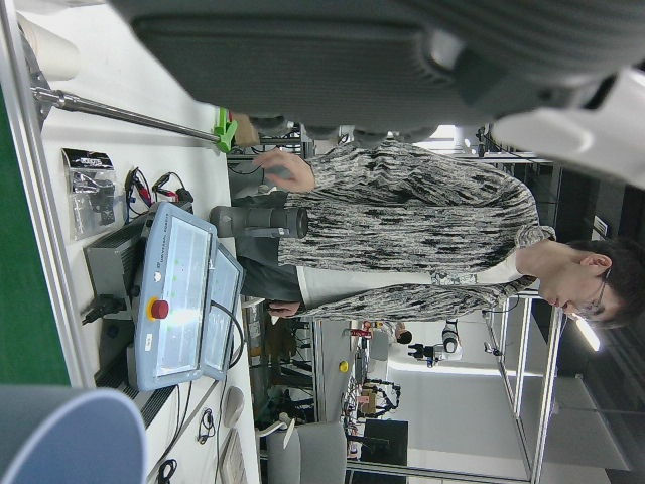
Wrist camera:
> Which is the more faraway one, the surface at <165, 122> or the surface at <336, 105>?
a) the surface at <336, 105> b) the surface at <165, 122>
b) the surface at <165, 122>
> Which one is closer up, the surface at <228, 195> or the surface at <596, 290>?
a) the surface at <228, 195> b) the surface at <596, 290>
b) the surface at <596, 290>
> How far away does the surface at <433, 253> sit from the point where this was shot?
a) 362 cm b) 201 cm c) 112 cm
c) 112 cm
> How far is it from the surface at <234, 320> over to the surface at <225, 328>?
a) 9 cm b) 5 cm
b) 5 cm
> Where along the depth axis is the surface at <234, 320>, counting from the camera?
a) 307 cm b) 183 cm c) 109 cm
c) 109 cm
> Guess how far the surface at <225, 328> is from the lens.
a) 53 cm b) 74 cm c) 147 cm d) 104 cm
d) 104 cm
